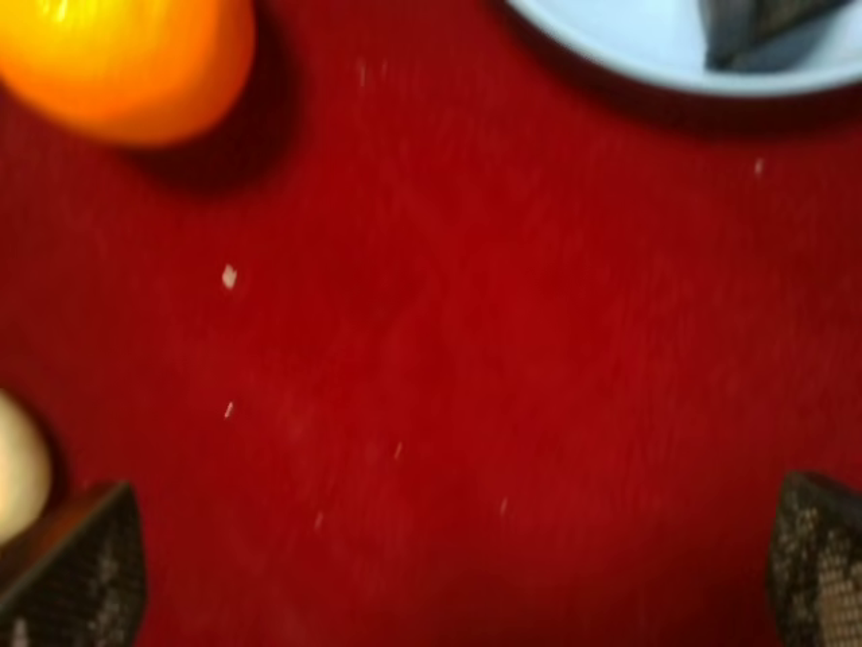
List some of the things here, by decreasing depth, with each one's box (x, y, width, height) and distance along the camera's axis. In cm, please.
cream round object: [0, 391, 51, 155], 28.4 cm
light blue plate: [509, 0, 353, 98], 26.8 cm
orange fruit: [0, 0, 256, 147], 21.4 cm

